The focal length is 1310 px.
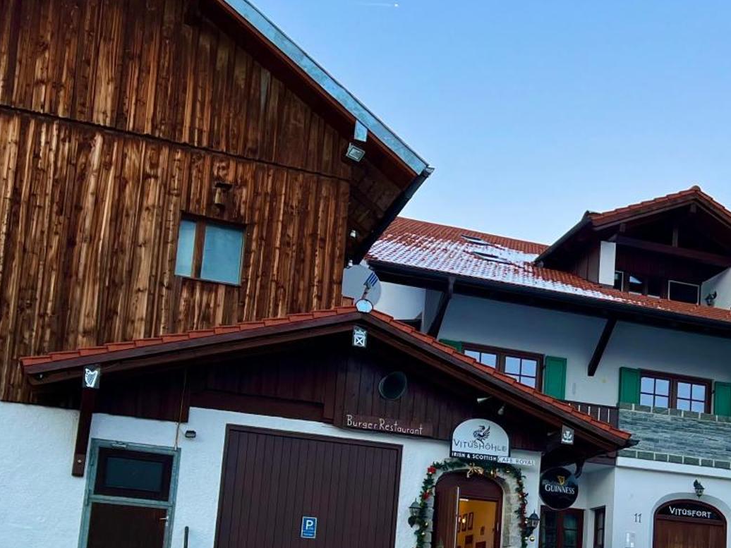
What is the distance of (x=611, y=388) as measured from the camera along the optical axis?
26.4m

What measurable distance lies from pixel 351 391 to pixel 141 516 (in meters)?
3.08

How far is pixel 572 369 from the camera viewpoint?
86.2 feet

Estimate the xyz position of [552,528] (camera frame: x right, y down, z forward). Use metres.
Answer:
(3.76, 5.15, 26.21)

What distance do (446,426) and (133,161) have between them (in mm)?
5439

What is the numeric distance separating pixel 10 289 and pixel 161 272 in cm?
189

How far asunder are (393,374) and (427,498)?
1721 millimetres

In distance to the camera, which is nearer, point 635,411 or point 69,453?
point 69,453

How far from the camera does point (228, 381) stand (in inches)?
661

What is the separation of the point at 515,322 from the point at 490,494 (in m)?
8.45

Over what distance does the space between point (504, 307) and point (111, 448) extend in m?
11.4

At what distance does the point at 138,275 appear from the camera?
17217mm

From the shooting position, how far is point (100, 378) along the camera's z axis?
16.0 meters

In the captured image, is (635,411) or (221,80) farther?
(635,411)

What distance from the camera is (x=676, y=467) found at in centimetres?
2554

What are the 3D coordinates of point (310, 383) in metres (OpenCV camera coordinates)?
(-0.70, 1.42, 17.12)

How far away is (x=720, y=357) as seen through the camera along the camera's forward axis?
27.3 metres

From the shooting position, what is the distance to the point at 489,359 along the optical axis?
1009 inches

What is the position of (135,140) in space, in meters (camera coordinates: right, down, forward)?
(-3.02, -1.76, 17.64)

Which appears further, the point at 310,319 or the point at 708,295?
the point at 708,295

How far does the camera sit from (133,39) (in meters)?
17.8
